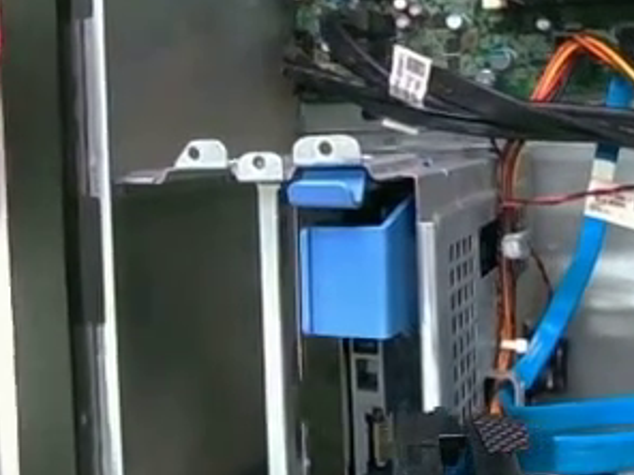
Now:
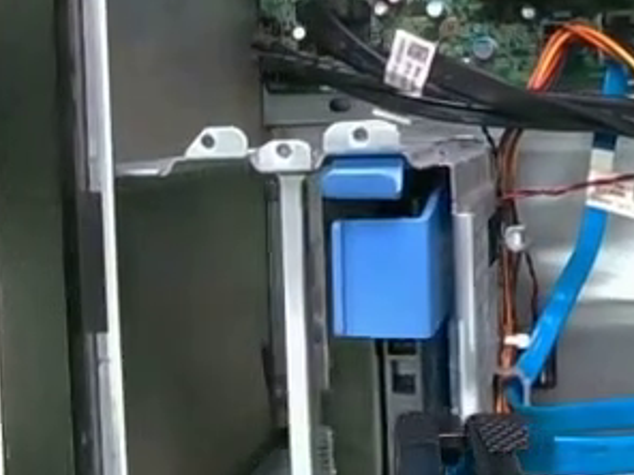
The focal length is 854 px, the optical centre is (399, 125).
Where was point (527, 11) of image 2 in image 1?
[542, 23]
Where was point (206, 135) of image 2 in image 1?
[192, 148]
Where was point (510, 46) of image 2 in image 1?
[529, 56]
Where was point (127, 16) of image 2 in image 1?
[130, 38]
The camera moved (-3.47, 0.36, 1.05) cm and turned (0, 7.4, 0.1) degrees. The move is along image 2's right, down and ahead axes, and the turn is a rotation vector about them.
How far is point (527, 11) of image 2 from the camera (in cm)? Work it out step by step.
Match in image 1: (542, 23)
Lens distortion: small
With the camera's turn undone = (542, 23) rotated by (0, -7.4, -0.1) degrees = (430, 24)
Parallax in x = 430 − 527 = -97 px
Pixels from centre = 430 − 399 = 31 px
Depth = (focal length × move right − pixels from centre × move ahead) ÷ parallax = (854 × (-3.47) − 31 × 1.05) ÷ (-97) = (-2963.38 − 32.55) ÷ (-97) = -2995.93 ÷ (-97) = 30.9 cm
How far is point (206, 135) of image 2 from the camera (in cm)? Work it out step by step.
Match in image 1: (192, 148)
Lens distortion: small
With the camera's turn undone = (192, 148) rotated by (0, -7.4, -0.1) degrees = (71, 149)
Parallax in x = 71 − 206 = -135 px
Pixels from centre = 71 − 399 = -328 px
Depth = (focal length × move right − pixels from centre × move ahead) ÷ parallax = (854 × (-3.47) − (-328) × 1.05) ÷ (-135) = (-2963.38 − (-344.4)) ÷ (-135) = -2618.98 ÷ (-135) = 19.4 cm
